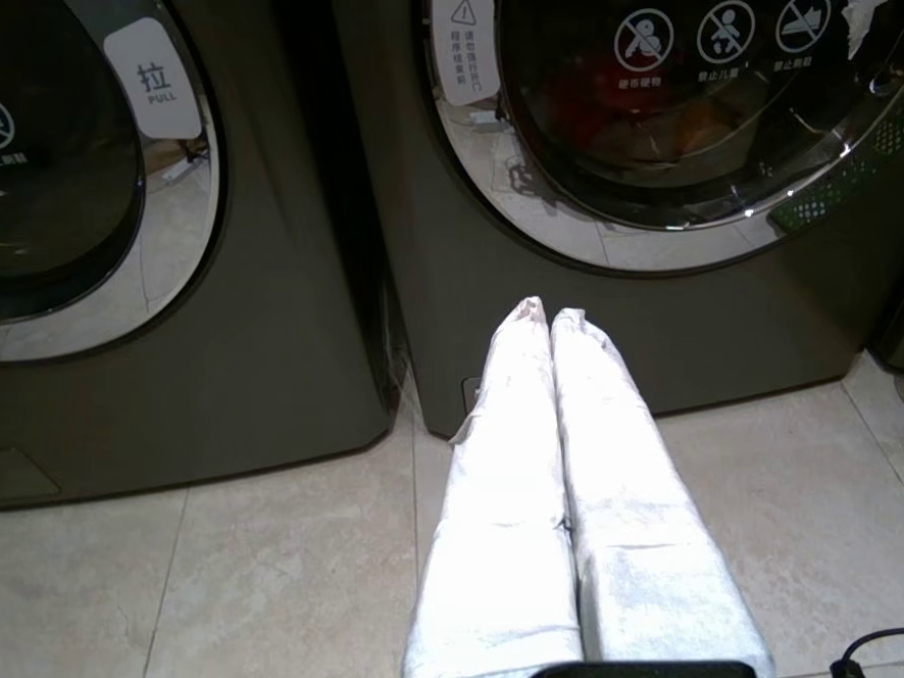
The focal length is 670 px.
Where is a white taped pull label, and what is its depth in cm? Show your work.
Pixel: (141, 49)
Endpoints: (128, 96), (184, 71)
Apparent size = sqrt((184 - 128)^2 + (96 - 71)^2) = 61 px
Actual size: about 5.4 cm
Depth = focal length * actual size / apparent size = 670 * 5.4 / 61 = 59.3 cm
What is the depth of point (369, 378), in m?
0.943
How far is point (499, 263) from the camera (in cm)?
77.0
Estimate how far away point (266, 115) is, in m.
0.639
